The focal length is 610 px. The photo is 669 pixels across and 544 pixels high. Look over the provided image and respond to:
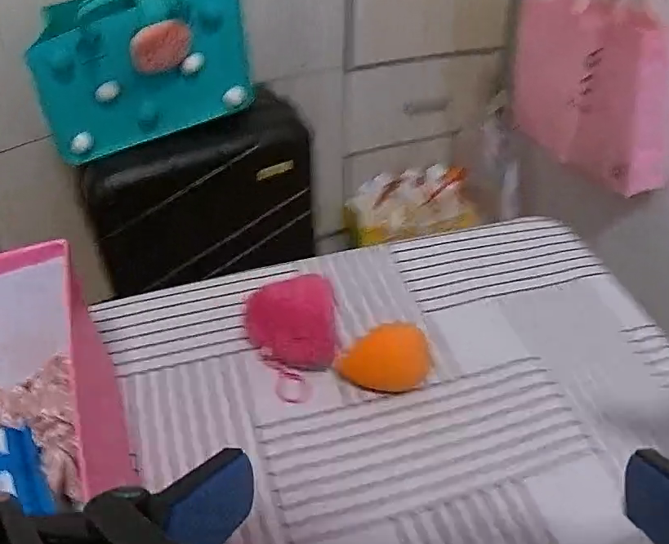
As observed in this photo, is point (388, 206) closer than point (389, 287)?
No

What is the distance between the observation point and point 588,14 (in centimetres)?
85.0

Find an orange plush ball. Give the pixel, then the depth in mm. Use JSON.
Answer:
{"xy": [385, 358], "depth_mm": 346}

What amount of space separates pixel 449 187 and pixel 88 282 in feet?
2.509

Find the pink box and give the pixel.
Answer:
[90,350]

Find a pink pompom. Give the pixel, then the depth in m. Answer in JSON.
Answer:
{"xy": [292, 317], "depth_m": 0.364}

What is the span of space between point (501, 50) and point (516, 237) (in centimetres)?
86.3

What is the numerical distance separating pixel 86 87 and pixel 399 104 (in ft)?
2.132

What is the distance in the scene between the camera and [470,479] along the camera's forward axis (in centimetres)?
31.3

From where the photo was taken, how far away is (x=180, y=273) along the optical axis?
3.088 feet

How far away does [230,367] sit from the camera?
14.87 inches

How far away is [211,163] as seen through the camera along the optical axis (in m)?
0.857

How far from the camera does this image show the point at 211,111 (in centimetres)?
86.7

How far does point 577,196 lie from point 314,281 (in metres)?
0.850

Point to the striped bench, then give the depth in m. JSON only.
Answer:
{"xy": [478, 488], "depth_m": 0.309}

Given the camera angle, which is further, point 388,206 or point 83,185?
point 388,206

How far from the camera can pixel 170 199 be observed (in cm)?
86.0

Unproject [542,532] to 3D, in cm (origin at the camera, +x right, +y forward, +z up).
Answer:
(10.7, 28.6, -13.7)

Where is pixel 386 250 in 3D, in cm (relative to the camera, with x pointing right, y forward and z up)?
(3.9, 46.3, 1.7)

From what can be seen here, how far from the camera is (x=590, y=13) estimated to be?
85.1cm

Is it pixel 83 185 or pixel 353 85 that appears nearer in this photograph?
pixel 83 185
